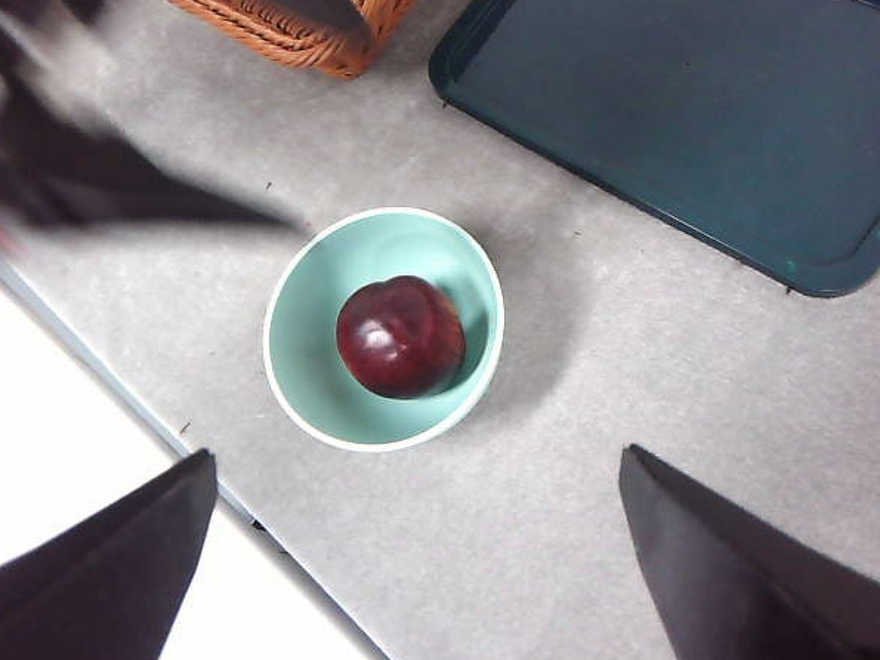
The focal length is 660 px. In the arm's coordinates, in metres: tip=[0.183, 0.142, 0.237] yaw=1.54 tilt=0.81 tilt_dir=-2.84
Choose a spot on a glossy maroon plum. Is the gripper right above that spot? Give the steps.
Glossy maroon plum: at (401, 339)
Where the gripper would land: (566, 538)
Offset right in the image ≈ -0.059 m
Offset up in the image ≈ 0.081 m
Image right, in the arm's axes = (cos(yaw), sin(yaw)) = (cos(1.54), sin(1.54)) = (0.031, 1.000)
Image up, in the arm's axes = (-sin(yaw), cos(yaw)) = (-1.000, 0.031)
Move = offset right * image right + offset up * image up = -0.059 * (0.031, 1.000) + 0.081 * (-1.000, 0.031) = (-0.083, -0.056) m
New position = tip + move = (0.183, 0.142) + (-0.083, -0.056) = (0.100, 0.086) m
Distance to move = sqrt((-0.083)^2 + (-0.056)^2) = 0.100 m
Lined up (within 0.02 m)? 0.100 >= 0.02, so no
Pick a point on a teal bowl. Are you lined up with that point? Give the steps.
Teal bowl: at (374, 244)
Where the gripper would land: (566, 538)
Offset right in the image ≈ -0.083 m
Offset up in the image ≈ 0.144 m
Image right, in the arm's axes = (cos(yaw), sin(yaw)) = (cos(1.54), sin(1.54)) = (0.031, 1.000)
Image up, in the arm's axes = (-sin(yaw), cos(yaw)) = (-1.000, 0.031)
Move = offset right * image right + offset up * image up = -0.083 * (0.031, 1.000) + 0.144 * (-1.000, 0.031) = (-0.147, -0.079) m
New position = tip + move = (0.183, 0.142) + (-0.147, -0.079) = (0.036, 0.063) m
Distance to move = sqrt((-0.147)^2 + (-0.079)^2) = 0.167 m
Lined up (within 0.02 m)? 0.167 >= 0.02, so no
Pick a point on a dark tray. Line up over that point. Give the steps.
Dark tray: at (704, 85)
Where the gripper would land: (566, 538)
Offset right in the image ≈ 0.090 m
Offset up in the image ≈ 0.228 m
Image right, in the arm's axes = (cos(yaw), sin(yaw)) = (cos(1.54), sin(1.54)) = (0.031, 1.000)
Image up, in the arm's axes = (-sin(yaw), cos(yaw)) = (-1.000, 0.031)
Move = offset right * image right + offset up * image up = 0.090 * (0.031, 1.000) + 0.228 * (-1.000, 0.031) = (-0.225, 0.097) m
New position = tip + move = (0.183, 0.142) + (-0.225, 0.097) = (-0.042, 0.239) m
Distance to move = sqrt((-0.225)^2 + 0.097^2) = 0.245 m
Lined up already (within 0.02 m)? 0.245 >= 0.02, so no
